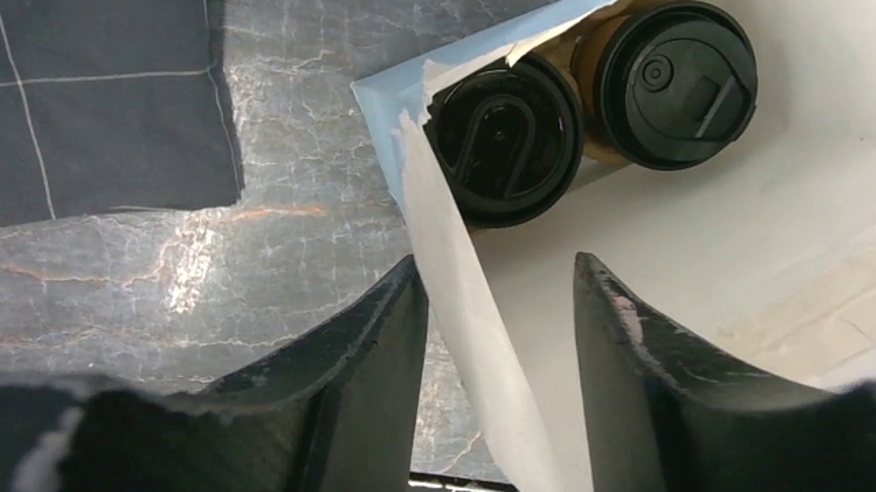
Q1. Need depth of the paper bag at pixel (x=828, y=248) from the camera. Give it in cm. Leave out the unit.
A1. 22.9

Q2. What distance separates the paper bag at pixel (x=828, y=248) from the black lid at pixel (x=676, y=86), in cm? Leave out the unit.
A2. 10.7

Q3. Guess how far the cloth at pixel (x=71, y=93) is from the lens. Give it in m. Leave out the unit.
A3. 0.307

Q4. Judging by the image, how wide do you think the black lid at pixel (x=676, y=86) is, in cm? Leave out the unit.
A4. 8.2

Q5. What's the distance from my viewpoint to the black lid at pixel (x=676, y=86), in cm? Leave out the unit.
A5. 29.5

